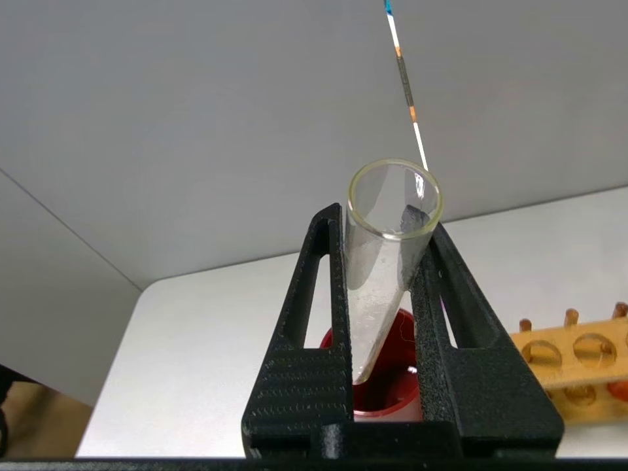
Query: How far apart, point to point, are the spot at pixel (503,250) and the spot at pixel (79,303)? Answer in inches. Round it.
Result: 23 inches
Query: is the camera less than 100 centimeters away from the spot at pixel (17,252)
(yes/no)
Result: Yes
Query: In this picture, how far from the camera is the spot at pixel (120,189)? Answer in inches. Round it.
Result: 18 inches
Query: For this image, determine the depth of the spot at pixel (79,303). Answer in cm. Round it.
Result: 63 centimeters
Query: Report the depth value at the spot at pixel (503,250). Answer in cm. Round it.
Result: 41 centimeters
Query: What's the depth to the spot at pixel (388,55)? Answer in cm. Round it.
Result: 33 centimeters
